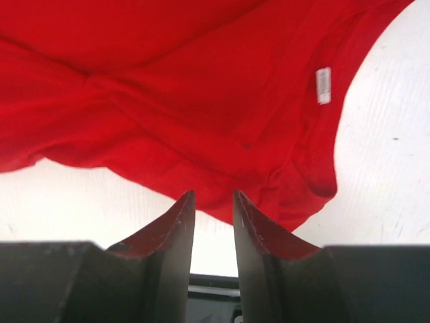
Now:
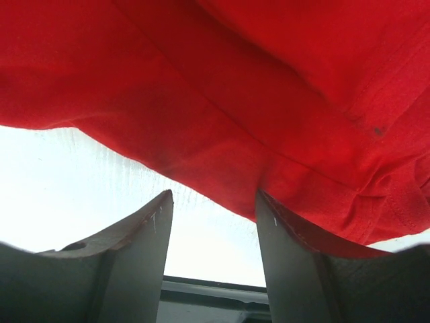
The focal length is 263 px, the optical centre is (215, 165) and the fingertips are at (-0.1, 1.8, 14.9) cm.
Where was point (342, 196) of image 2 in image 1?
[252, 191]
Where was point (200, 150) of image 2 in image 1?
[165, 172]
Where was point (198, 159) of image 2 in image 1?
[165, 176]
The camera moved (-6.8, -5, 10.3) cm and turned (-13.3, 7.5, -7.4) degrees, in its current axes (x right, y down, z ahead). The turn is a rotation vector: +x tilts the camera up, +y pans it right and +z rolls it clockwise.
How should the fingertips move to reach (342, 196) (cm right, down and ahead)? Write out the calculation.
In image 1: (252, 191)
Lens distortion: small
Without the rotation = (252, 191) rotated by (13.3, -7.5, 7.4) degrees = (218, 132)
Parallax in x = 218 − 342 = -124 px
Pixels from centre = 218 − 215 = 3 px
Depth = (focal length × move right − pixels from centre × move ahead) / parallax = (263 × (-6.8) − 3 × 10.3) / (-124) = (-1788.4 − 30.9) / (-124) = -1819.3 / (-124) = 14.7 cm
Right of the camera = (x − centre x) × depth / focal length = (342 − 215) × 14.7 / 263 = 7.1 cm
Down from the camera = (y − centre y) × depth / focal length = (196 − 165) × 14.7 / 263 = 1.7 cm
From the fingertips = (right, down, depth) − fingertips = (7.1, 1.7, 14.7) − (-0.1, 1.8, 14.9) = (7.2, -0.1, -0.2) cm
Between the fingers? no
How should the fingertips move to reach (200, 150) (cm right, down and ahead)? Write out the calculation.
In image 1: (165, 172)
Lens distortion: small
Without the rotation = (165, 172) rotated by (13.3, -7.5, 7.4) degrees = (130, 100)
Parallax in x = 130 − 200 = -70 px
Pixels from centre = 130 − 215 = -85 px
Depth = (focal length × move right − pixels from centre × move ahead) / parallax = (263 × (-6.8) − (-85) × 10.3) / (-70) = (-1788.4 − (-875.5)) / (-70) = -912.9 / (-70) = 13.0 cm
Right of the camera = (x − centre x) × depth / focal length = (200 − 215) × 13.0 / 263 = -0.7 cm
Down from the camera = (y − centre y) × depth / focal length = (150 − 165) × 13.0 / 263 = -0.7 cm
From the fingertips = (right, down, depth) − fingertips = (-0.7, -0.7, 13.0) − (-0.1, 1.8, 14.9) = (-0.6, -2.5, -1.9) cm
Between the fingers? no
